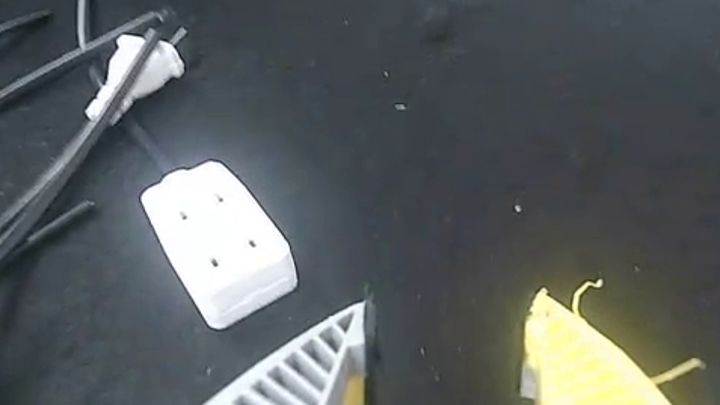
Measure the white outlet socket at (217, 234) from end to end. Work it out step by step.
Real size ~ 5.4 cm
Edge pixels: (178, 169), (261, 308)
Apparent size = sqrt((261 - 178)**2 + (308 - 169)**2) = 162 px
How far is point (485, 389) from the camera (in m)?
0.20
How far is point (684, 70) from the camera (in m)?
0.30
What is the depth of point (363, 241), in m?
0.23
